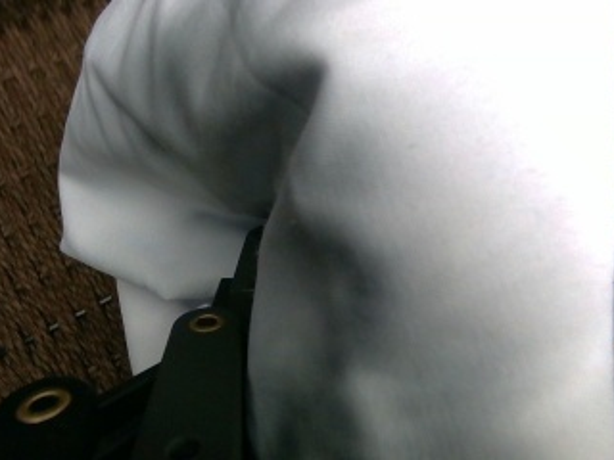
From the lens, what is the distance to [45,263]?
0.648 ft

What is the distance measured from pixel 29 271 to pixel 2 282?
1.2 cm

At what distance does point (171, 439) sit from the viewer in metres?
0.06

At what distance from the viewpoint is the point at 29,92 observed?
0.710 feet

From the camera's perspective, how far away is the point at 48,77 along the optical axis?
220mm

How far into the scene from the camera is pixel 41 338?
0.19m

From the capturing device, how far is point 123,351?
193 millimetres

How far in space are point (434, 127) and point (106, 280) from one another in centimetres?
19.0

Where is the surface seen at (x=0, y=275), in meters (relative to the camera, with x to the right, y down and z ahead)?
(-0.144, 0.021, 0.193)

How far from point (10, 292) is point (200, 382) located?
0.17 m

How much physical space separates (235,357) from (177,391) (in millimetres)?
11

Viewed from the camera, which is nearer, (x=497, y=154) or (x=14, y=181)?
(x=497, y=154)

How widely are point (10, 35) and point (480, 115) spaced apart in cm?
26.5

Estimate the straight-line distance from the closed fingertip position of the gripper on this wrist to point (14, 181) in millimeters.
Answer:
184

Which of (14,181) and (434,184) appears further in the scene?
(14,181)

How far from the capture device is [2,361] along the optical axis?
0.602 feet

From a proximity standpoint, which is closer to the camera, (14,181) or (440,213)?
(440,213)

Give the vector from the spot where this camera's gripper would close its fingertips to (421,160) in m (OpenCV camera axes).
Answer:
(0.005, -0.016, -0.059)

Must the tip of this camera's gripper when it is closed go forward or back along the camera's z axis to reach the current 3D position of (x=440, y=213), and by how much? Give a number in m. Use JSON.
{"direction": "back", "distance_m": 0.059}

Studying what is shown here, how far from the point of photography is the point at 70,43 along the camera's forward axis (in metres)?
0.23

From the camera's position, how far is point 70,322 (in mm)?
192

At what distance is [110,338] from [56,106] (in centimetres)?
12.6

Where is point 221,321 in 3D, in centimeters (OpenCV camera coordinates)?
(-1.7, 1.8, 8.0)

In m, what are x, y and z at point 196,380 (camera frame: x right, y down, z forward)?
(-0.018, 0.024, 0.066)
